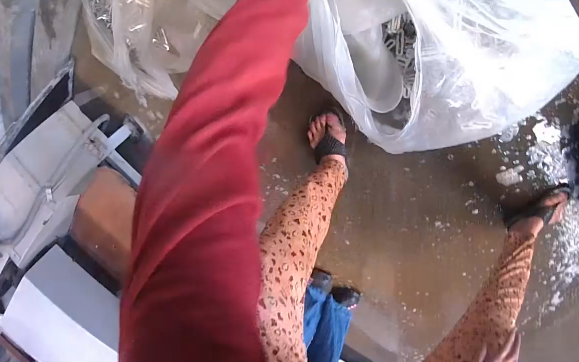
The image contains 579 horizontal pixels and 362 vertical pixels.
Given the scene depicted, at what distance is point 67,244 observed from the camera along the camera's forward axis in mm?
1074

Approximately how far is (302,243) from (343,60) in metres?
0.314

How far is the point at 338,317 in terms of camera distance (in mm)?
1189

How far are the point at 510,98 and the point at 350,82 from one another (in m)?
0.321

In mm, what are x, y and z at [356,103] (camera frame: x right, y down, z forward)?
(115, -136, 509)

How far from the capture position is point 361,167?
819 millimetres

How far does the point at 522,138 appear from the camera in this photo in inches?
21.91

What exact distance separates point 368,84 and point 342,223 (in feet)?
1.783

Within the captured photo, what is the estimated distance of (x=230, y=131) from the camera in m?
0.203

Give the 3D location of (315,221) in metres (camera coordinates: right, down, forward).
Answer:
(0.050, 0.076, 0.574)

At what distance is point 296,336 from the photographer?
0.447 metres

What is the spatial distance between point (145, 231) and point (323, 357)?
3.567ft

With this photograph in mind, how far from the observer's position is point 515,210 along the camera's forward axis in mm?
677

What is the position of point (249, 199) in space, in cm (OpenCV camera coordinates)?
(-2.3, 1.1, 17.6)

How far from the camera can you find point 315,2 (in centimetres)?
41.6

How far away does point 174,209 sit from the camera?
158 mm
